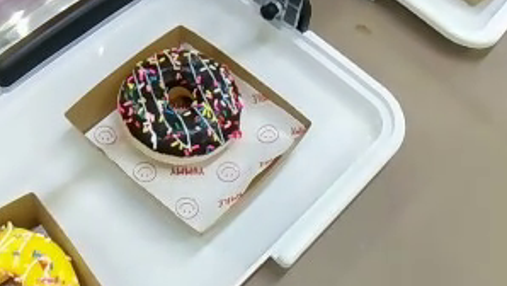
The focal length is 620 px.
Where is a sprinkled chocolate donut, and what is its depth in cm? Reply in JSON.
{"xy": [181, 104], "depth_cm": 47.4}
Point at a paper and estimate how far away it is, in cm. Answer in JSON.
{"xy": [201, 191], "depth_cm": 46.6}
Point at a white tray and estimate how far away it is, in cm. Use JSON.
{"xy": [167, 274], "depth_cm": 43.4}
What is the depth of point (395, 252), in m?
0.47
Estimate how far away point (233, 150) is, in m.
0.48
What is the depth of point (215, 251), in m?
0.45
